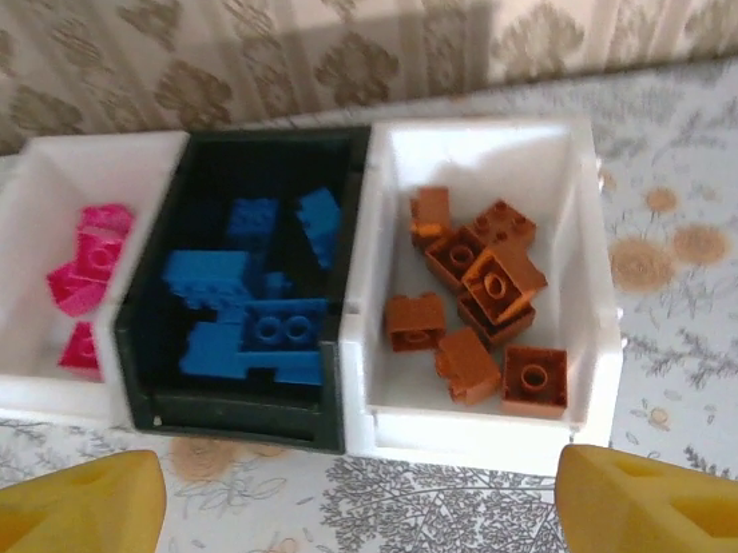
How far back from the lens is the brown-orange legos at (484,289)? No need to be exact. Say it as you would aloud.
twelve inches

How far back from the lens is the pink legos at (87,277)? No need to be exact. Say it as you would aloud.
thirteen inches

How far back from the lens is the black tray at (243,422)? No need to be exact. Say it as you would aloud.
eleven inches

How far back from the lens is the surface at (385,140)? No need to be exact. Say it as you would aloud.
twelve inches

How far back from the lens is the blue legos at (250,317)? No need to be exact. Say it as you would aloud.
eleven inches

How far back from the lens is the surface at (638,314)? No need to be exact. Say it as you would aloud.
twelve inches

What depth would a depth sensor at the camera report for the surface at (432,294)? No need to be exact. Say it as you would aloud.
twelve inches

